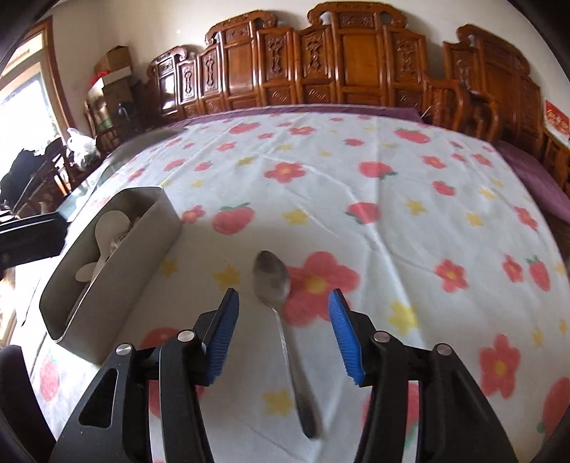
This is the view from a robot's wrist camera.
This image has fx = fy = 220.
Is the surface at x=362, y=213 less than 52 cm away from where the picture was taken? yes
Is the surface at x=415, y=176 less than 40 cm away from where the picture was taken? yes
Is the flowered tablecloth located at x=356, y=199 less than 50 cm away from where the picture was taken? yes
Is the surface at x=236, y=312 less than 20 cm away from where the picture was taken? yes
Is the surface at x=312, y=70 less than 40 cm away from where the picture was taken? no
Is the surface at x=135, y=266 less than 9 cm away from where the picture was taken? no
